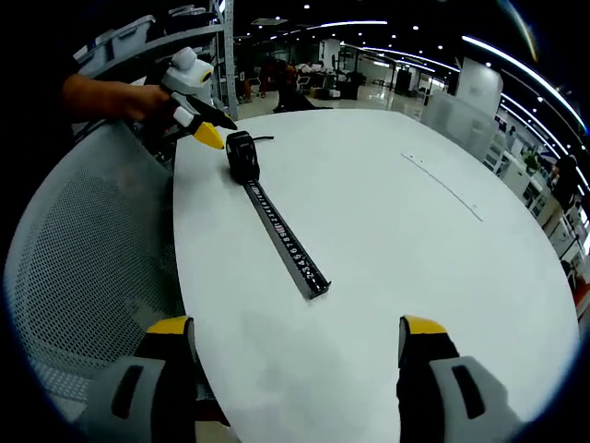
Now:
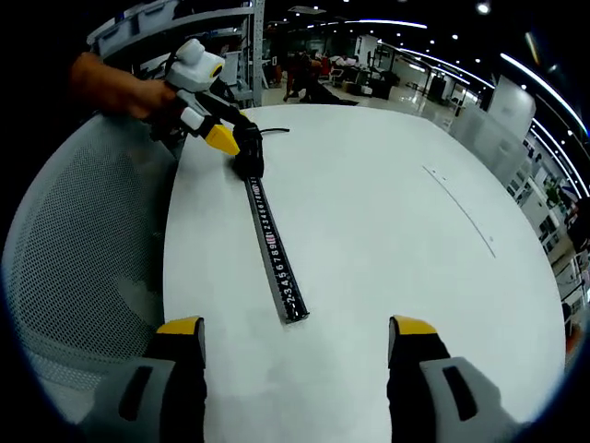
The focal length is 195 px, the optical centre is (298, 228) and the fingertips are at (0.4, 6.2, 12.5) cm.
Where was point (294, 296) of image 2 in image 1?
[313, 272]
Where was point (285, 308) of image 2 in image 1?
[307, 284]
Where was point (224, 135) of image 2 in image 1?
[212, 133]
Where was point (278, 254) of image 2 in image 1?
[290, 240]
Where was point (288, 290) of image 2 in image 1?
[305, 268]
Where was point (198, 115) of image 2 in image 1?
[189, 114]
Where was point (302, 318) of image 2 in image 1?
[324, 290]
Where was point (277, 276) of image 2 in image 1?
[293, 258]
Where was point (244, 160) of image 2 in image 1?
[241, 165]
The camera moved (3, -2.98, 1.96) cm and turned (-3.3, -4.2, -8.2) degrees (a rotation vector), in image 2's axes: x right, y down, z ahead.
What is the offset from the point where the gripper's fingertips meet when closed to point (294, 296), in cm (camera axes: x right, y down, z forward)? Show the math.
Match in image 1: (313, 272)
Lens distortion: small
With the camera's turn undone = (313, 272) rotated by (3.3, 4.2, 8.2) degrees = (322, 263)
Parallax in y = 263 - 296 = -33 px
Pixels from centre = 263 - 228 = 35 px
Depth = (focal length × move down - pixels from centre × move ahead) / parallax = (195 × (-2.98) - 35 × 1.96) / (-33) = (-581.1 - 68.6) / (-33) = -649.7 / (-33) = 19.7 cm
Right of the camera ≈ -0.4 cm
Down from the camera ≈ 7.2 cm
From the fingertips = (right, down, depth) - fingertips = (-0.4, 7.2, 19.7) - (0.4, 6.2, 12.5) = (-0.8, 1.0, 7.2) cm
Between the fingers? no
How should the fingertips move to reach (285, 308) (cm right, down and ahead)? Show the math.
Match in image 1: (307, 284)
Lens distortion: too large to triangulate
Estimated depth ≈ 18.4 cm
Right of the camera ≈ -1.3 cm
Down from the camera ≈ 8.1 cm
From the fingertips = (right, down, depth) - fingertips = (-1.3, 8.1, 18.4) - (0.4, 6.2, 12.5) = (-1.7, 1.9, 5.9) cm
Between the fingers? no
